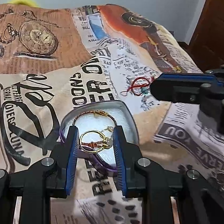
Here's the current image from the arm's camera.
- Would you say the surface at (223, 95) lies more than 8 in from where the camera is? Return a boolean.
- False
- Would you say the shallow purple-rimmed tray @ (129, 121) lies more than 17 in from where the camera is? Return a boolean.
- False
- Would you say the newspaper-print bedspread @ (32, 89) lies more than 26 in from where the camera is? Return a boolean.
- False
